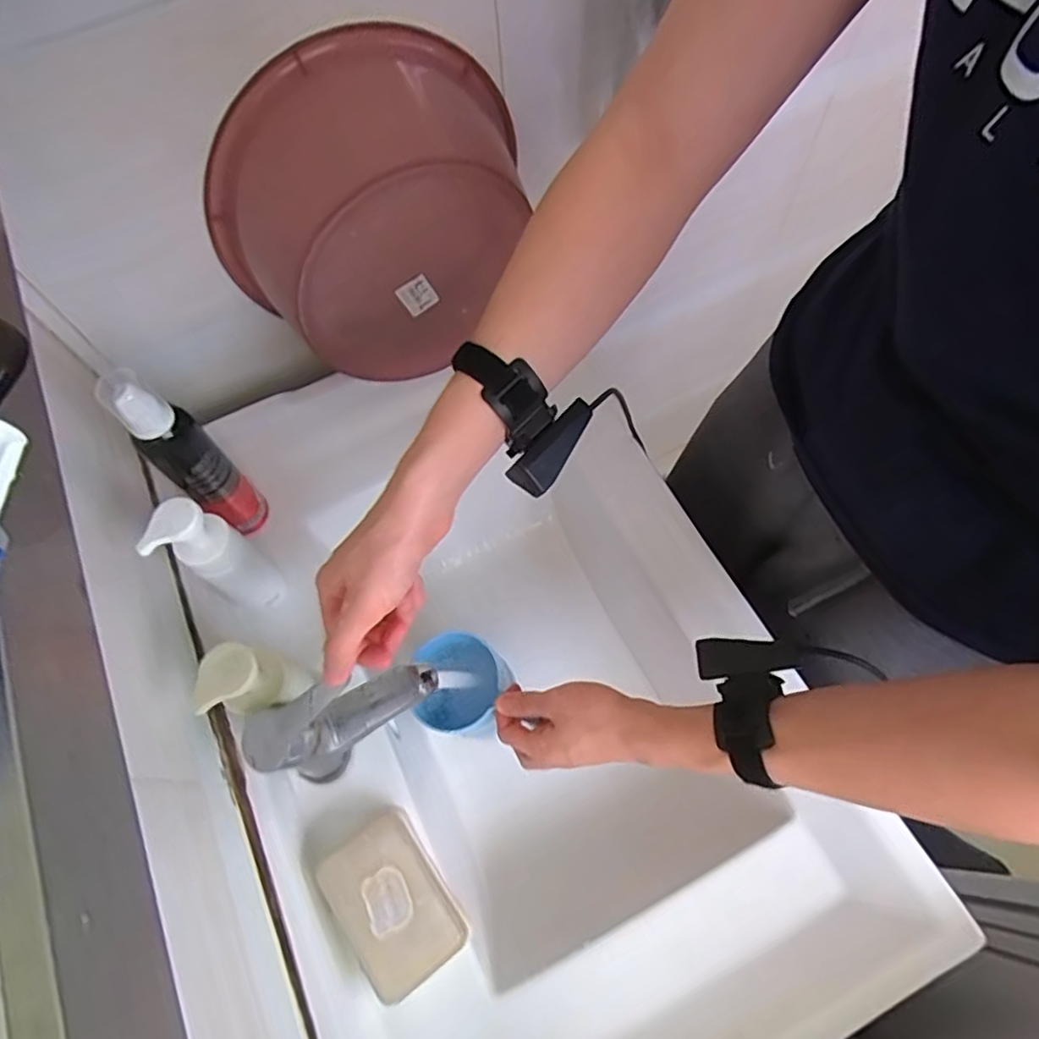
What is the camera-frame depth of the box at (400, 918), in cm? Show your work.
Edges: (351, 837), (431, 976)
True size across the line of sight ≈ 12.6 cm
Size in pixels = √((431 − 351)² + (976 − 837)²) = 160 px
Focal length ≈ 630 px
Depth = focal length × true size / size in pixels = 630 × 12.6 / 160 = 49.6 cm
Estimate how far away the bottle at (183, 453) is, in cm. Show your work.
Edges: (106, 375), (261, 529)
True size across the line of sight ≈ 19.6 cm
Size in pixels = √((261 − 106)² + (529 − 375)²) = 218 px
Depth = focal length × true size / size in pixels = 630 × 19.6 / 218 = 56.6 cm
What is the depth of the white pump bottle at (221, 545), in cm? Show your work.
Edges: (147, 524), (286, 593)
True size across the line of sight ≈ 13.7 cm
Size in pixels = √((286 − 147)² + (593 − 524)²) = 155 px
Depth = focal length × true size / size in pixels = 630 × 13.7 / 155 = 55.7 cm
